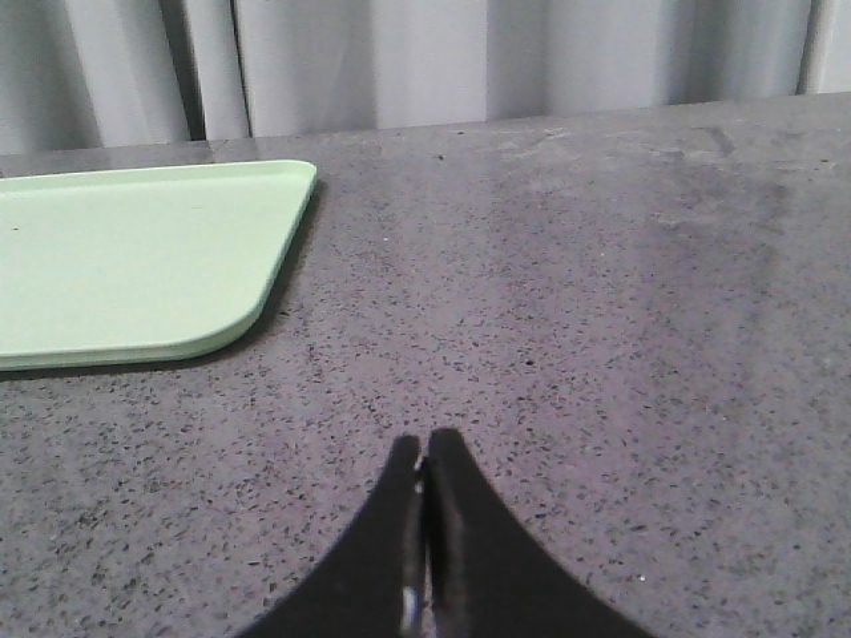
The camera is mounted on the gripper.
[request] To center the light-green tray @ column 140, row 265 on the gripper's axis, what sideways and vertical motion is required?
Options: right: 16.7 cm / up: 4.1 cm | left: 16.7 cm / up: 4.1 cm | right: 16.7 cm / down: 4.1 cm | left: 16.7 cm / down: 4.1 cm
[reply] left: 16.7 cm / down: 4.1 cm
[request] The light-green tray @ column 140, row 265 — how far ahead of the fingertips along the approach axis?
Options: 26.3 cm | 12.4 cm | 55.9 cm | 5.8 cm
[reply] 26.3 cm
